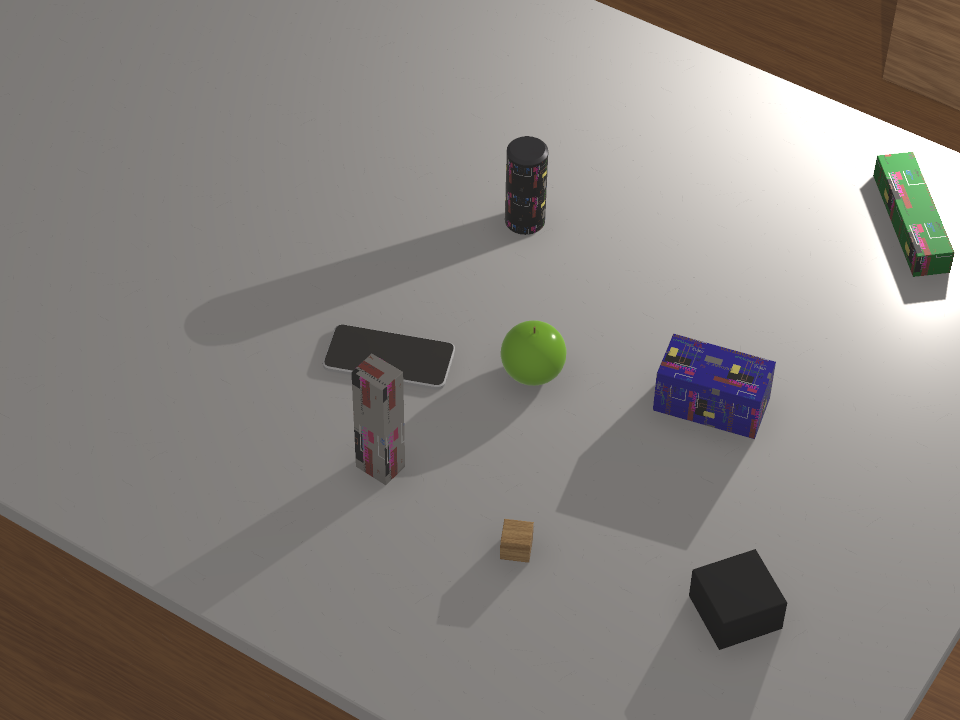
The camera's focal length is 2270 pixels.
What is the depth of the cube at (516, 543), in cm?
266.7
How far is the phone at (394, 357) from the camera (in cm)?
281.9
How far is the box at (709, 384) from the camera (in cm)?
270.8
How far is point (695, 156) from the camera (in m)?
3.064
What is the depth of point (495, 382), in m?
2.796
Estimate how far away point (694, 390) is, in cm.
271.4
